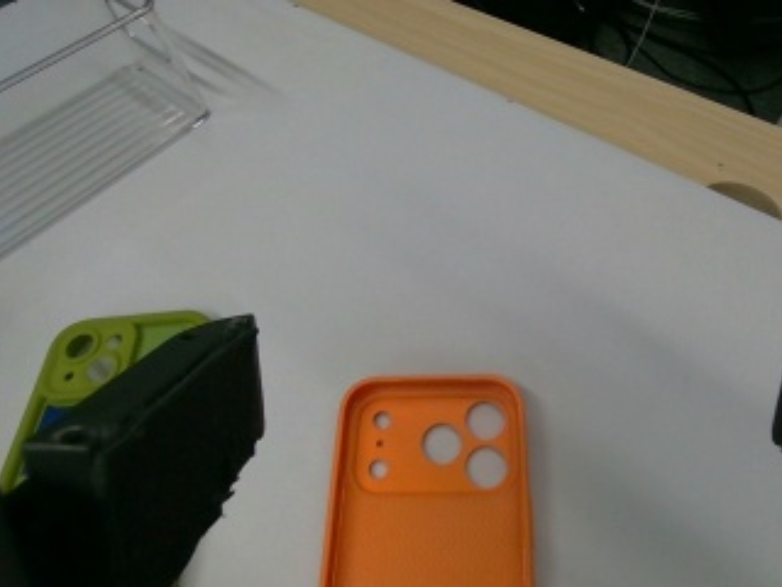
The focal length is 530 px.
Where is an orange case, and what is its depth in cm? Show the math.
Pixel: (426, 529)
Edge pixels: (333, 481), (526, 481)
Size in pixels = 526 − 333 = 193 px
Actual size ≈ 7.6 cm
Distance = focal length × actual size / size in pixels = 530 × 7.6 / 193 = 20.9 cm
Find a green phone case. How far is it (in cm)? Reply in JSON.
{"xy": [103, 343], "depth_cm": 24.1}
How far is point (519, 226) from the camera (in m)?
0.277
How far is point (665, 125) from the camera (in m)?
0.343
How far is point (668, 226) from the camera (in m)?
0.272
